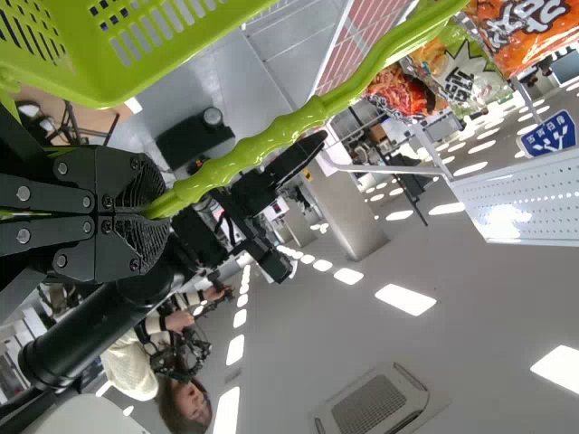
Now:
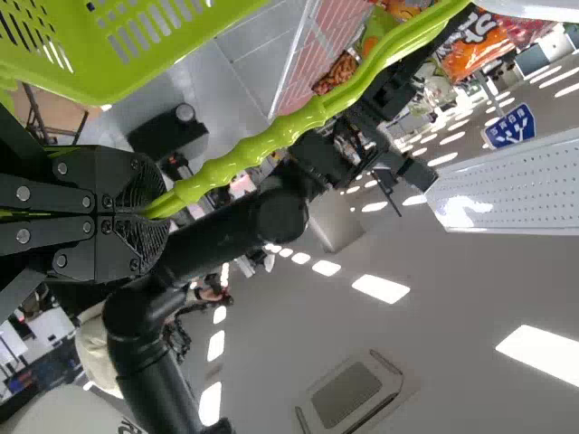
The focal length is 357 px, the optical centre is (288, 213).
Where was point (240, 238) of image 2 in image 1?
moved
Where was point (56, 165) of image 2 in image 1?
on the gripper
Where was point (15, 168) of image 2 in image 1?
on the gripper
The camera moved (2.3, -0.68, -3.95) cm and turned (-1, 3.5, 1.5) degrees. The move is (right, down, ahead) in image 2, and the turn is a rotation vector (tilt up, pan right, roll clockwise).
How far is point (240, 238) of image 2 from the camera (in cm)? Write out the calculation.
Match in image 1: it moved, so can't triangulate
Depth ≈ 46.9 cm
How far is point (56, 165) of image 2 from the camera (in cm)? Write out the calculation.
Match in image 1: it moves with the camera, so can't triangulate
Depth ≈ 13.7 cm
